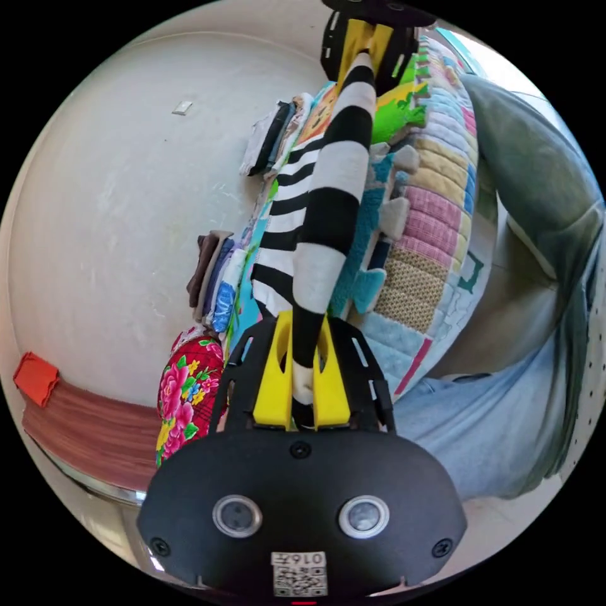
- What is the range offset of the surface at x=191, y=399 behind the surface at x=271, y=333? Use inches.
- 19.1 inches
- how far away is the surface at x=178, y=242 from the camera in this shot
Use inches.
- 34.2 inches
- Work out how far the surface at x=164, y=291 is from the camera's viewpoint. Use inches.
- 36.6 inches
